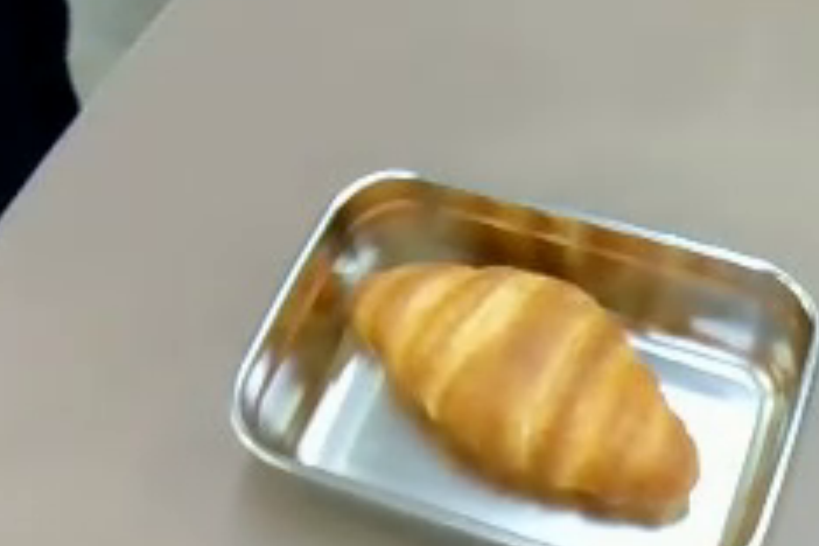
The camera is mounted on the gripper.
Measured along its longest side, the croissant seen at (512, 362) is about 5.1 inches.
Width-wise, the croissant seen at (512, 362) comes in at 2.9 inches.
